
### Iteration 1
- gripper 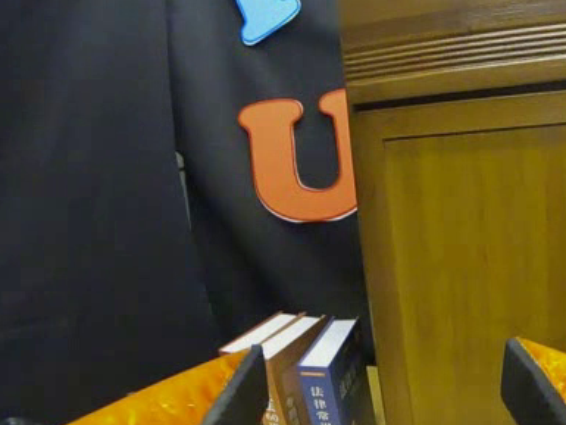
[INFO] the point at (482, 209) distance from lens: 396 mm
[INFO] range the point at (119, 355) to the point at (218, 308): 318 mm

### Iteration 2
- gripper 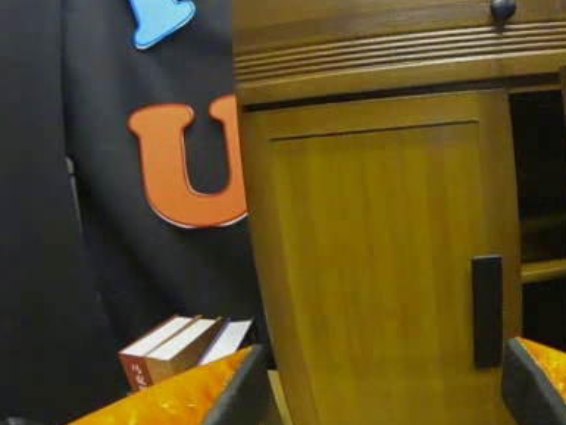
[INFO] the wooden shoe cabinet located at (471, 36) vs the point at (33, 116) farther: the point at (33, 116)
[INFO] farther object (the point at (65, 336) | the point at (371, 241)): the point at (65, 336)
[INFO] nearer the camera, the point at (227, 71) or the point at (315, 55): the point at (315, 55)
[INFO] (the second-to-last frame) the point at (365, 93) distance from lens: 423 mm
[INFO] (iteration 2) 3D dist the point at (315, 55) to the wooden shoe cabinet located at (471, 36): 153 mm
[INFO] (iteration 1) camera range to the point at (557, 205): 360 mm
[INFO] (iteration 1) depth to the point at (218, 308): 1149 mm
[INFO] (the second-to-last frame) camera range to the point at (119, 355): 893 mm
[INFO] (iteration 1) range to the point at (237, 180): 1043 mm
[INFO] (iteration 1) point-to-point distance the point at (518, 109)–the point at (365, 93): 144 mm
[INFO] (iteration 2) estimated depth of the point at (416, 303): 450 mm
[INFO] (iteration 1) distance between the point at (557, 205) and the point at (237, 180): 767 mm
